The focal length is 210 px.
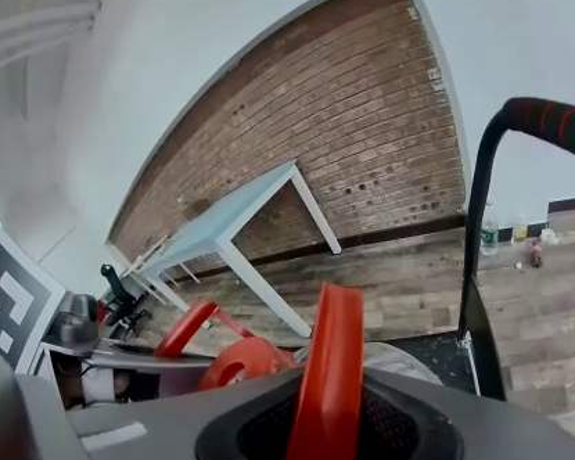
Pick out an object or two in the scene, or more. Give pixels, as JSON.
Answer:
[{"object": "matching red strap", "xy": [324, 387]}]

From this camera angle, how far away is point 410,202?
3.710 ft

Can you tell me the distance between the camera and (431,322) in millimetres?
705

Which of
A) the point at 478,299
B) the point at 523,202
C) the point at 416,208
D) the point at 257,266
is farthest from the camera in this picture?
the point at 257,266

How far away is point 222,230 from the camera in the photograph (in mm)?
813

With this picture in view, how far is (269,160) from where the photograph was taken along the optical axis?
1.404 m

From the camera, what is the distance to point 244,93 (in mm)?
1204

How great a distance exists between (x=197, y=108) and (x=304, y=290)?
4.820ft

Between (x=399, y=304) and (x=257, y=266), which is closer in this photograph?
(x=399, y=304)

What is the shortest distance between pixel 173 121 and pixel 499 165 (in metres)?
1.920

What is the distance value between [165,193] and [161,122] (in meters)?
0.844

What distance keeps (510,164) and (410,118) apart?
1.731 ft

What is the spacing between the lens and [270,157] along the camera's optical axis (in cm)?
138.6

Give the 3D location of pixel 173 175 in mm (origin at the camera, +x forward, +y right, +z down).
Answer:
(1877, -1039, -511)

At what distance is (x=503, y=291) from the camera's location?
0.577 m

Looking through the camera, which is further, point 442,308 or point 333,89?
point 333,89

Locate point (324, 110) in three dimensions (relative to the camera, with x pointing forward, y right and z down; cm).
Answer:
(107.5, 17.8, -65.7)

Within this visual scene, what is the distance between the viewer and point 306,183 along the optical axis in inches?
54.52
